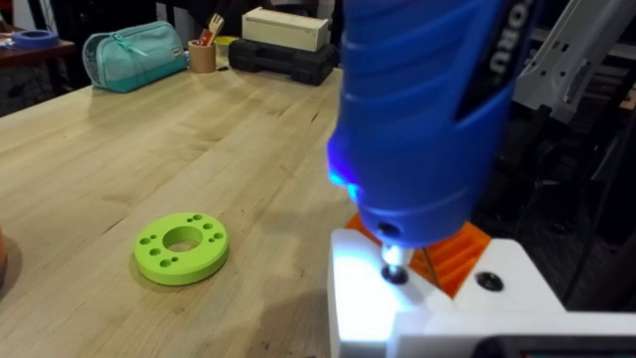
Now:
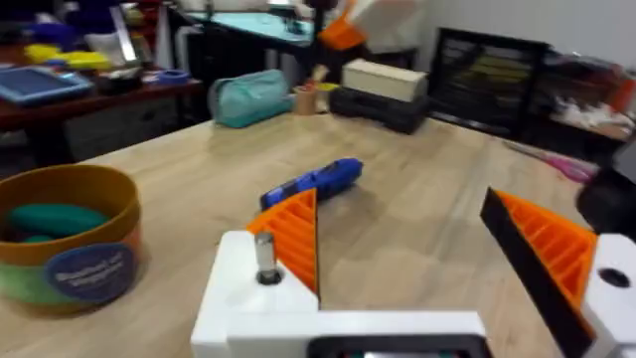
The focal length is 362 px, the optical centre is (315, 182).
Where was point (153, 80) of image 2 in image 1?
[10, 43]
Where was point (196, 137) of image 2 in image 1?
[68, 108]
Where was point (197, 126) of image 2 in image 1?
[69, 95]
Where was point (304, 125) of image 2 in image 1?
[204, 84]
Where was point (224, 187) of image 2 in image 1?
[112, 161]
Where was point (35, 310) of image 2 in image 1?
out of view
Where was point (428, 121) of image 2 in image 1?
[335, 72]
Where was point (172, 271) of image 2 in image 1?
[53, 269]
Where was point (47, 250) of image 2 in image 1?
out of view
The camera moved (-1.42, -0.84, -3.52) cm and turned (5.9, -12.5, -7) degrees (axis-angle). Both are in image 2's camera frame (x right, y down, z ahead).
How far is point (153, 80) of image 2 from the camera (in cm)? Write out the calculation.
In image 1: (10, 43)
Lens distortion: small
Corrected for the turn = (10, 43) rotated by (-5.9, 12.5, 7) degrees = (146, 74)
Parallax in x = 146 - 153 = -7 px, too small to triangulate
Depth by eye ≈ 129.0 cm
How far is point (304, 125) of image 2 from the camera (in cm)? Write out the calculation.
In image 1: (204, 84)
Lens distortion: small
Corrected for the turn = (204, 84) rotated by (-5.9, 12.5, 7) degrees = (297, 119)
Parallax in x = 297 - 304 = -7 px, too small to triangulate
Depth by eye ≈ 83.3 cm
